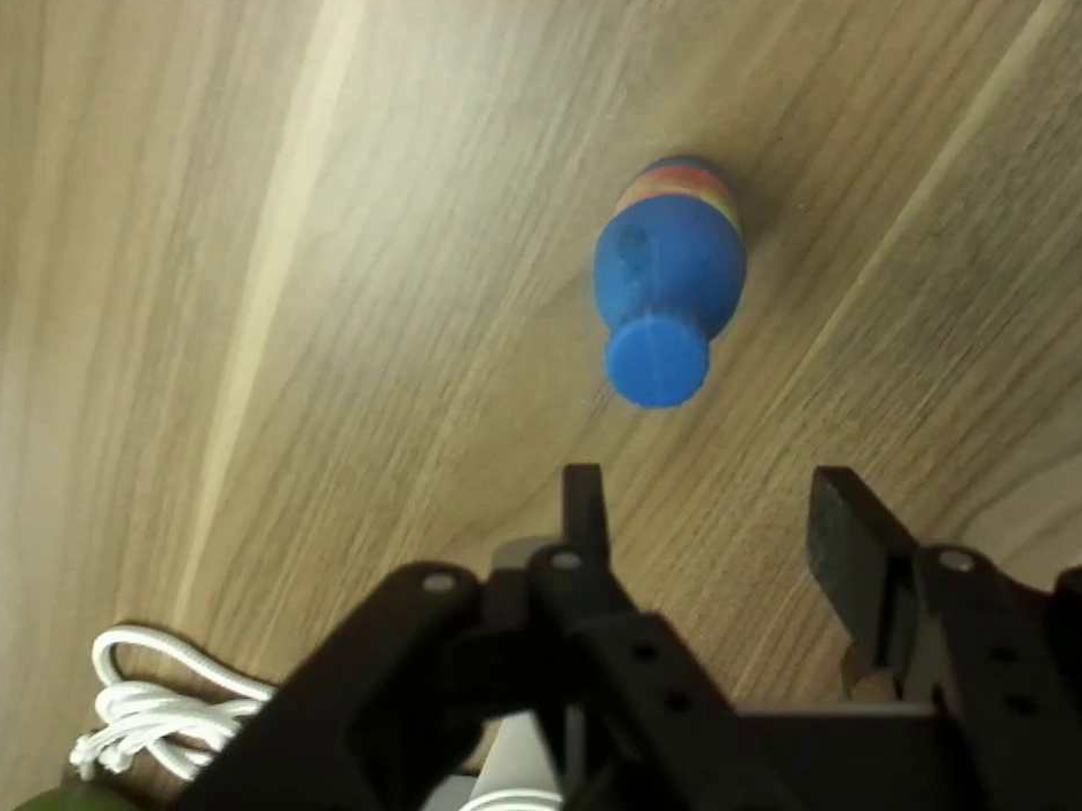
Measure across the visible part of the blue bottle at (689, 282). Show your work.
Actual size ≈ 3.1 cm
Edges: (593, 282), (744, 282)
Size in pixels = 744 − 593 = 151 px
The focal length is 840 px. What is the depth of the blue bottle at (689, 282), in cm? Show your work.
Depth = focal length × actual size ÷ size in pixels = 840 × 3.1 ÷ 151 = 17.2 cm
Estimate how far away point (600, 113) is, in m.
0.23
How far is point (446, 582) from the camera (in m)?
0.12
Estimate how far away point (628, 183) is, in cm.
23.4
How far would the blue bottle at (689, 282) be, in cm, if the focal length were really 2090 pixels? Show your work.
Depth = focal length × actual size ÷ size in pixels = 2090 × 3.1 ÷ 151 = 42.9 cm
